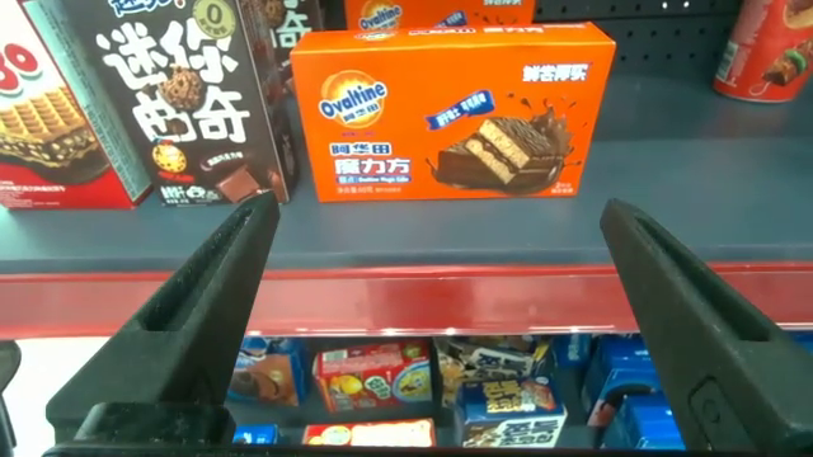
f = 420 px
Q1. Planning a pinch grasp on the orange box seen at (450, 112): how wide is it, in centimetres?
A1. 10.2cm

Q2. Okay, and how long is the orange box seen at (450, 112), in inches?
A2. 6.8in

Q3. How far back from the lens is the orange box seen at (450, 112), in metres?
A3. 0.243m

